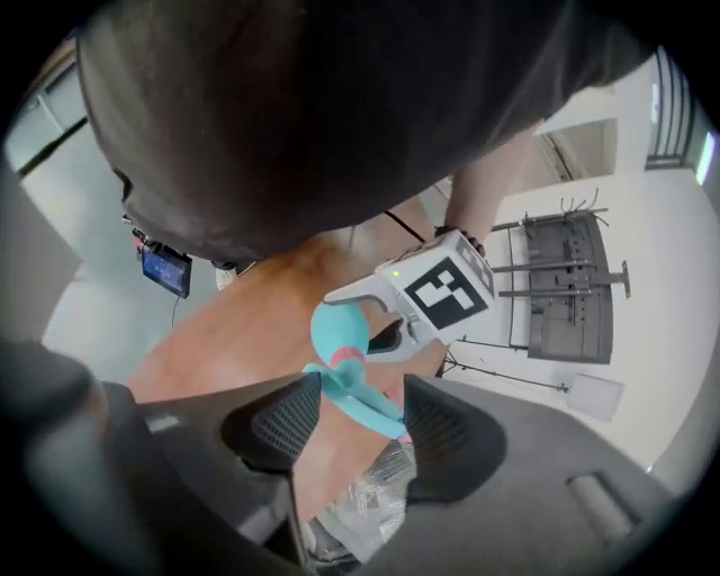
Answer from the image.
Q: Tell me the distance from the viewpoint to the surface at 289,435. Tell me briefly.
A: The surface at 289,435 sits about 7.2 centimetres away.
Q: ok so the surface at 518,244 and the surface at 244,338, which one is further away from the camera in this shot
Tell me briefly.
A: That would be the surface at 518,244.
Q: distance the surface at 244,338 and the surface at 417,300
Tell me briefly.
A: Close to 26.3 centimetres.
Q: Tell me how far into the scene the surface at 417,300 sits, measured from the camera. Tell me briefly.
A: Approximately 13.7 centimetres.
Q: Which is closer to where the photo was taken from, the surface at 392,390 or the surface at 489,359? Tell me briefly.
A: I'd say the surface at 392,390.
